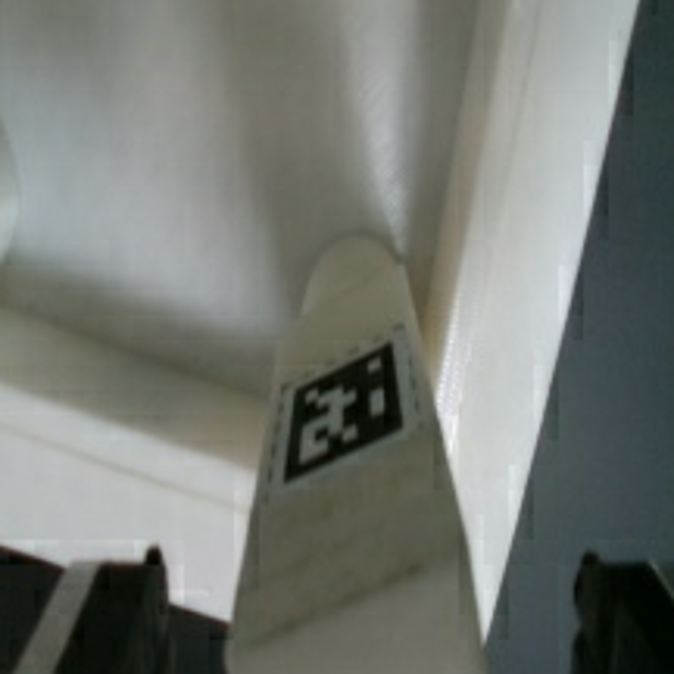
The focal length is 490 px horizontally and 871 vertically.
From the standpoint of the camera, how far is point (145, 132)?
133 millimetres

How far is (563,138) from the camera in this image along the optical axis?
0.109 m

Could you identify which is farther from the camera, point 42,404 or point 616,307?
point 616,307

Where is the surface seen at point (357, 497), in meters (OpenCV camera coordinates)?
(0.003, 0.013, 0.070)

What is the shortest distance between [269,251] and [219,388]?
28 mm

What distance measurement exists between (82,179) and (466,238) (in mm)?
103

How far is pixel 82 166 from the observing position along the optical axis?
0.443 ft

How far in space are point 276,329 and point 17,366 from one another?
0.067 meters

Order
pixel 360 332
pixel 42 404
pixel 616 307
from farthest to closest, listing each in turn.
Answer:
pixel 616 307, pixel 42 404, pixel 360 332

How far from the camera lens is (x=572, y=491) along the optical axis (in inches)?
6.31

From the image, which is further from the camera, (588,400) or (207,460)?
(588,400)

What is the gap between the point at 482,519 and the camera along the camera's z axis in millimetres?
130

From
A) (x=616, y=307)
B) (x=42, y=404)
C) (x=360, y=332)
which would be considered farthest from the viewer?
(x=616, y=307)

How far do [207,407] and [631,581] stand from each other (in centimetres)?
10.4

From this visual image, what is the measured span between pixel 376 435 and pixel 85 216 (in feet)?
0.331

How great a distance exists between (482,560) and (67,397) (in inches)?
4.35

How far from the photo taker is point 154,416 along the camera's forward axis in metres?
0.130

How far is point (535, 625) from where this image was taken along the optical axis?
0.560ft

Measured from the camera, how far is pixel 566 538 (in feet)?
0.538

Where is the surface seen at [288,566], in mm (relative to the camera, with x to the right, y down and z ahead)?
(-6, 17, 66)

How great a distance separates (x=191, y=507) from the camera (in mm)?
129

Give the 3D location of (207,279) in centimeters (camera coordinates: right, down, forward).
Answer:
(-3.7, -0.9, 14.2)
